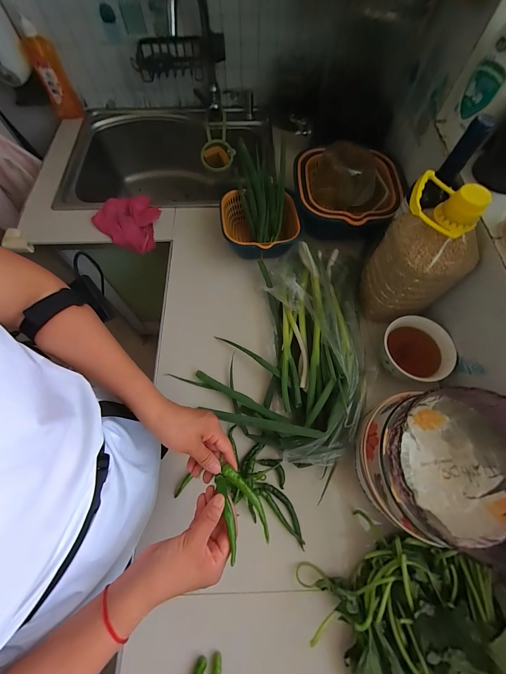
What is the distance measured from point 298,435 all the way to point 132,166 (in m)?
1.10

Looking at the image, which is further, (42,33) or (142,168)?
(142,168)

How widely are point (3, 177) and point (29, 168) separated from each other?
0.08 meters

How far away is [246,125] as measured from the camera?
87.6 cm

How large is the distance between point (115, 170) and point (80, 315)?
0.91 m

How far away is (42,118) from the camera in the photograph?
0.85m

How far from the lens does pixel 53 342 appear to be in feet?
0.98

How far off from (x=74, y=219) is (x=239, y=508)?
77.2 cm

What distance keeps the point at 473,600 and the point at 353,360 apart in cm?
34.4

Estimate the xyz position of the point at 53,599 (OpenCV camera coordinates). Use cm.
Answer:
(-19.6, 25.9, 26.4)

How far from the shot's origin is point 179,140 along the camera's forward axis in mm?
947

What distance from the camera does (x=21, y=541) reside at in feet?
0.62

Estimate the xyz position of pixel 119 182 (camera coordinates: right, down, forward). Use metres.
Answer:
(-0.494, -0.572, 0.991)

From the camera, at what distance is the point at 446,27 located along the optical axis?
471 mm

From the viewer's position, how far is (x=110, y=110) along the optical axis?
0.89 meters

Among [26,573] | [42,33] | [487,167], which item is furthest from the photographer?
[42,33]

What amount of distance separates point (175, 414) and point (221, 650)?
0.35 m

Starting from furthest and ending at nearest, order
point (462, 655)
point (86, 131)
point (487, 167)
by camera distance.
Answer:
1. point (86, 131)
2. point (487, 167)
3. point (462, 655)

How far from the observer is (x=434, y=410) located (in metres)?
0.41

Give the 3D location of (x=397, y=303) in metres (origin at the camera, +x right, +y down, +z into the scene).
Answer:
(0.269, -0.063, 0.498)

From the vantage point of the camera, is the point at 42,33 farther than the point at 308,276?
Yes

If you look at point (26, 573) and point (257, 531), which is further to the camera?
point (257, 531)

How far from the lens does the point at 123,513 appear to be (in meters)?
0.31
